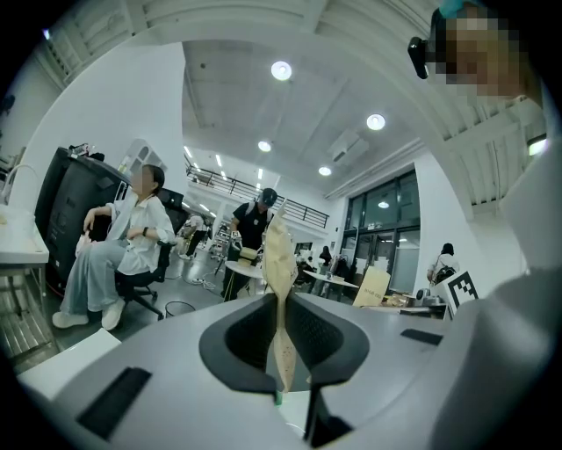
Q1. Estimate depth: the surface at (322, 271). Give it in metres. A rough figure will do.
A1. 2.2 m or so.

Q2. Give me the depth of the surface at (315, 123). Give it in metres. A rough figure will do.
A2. The depth is 4.0 m.

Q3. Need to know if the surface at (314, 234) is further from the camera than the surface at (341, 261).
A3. yep

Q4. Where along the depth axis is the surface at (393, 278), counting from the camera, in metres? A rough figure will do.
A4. Its depth is about 3.0 m.

